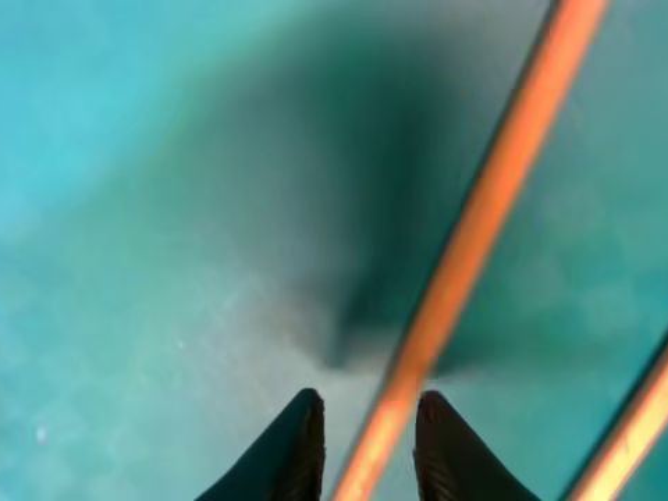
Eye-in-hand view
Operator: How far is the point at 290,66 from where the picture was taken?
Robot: 8.9 cm.
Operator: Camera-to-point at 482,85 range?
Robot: 8.5 cm.
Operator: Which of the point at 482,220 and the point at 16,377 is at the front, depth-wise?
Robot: The point at 482,220.
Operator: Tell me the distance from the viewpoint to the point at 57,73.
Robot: 9.6 cm.
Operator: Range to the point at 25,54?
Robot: 9.6 cm.
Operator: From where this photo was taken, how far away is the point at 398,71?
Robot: 8.7 cm.
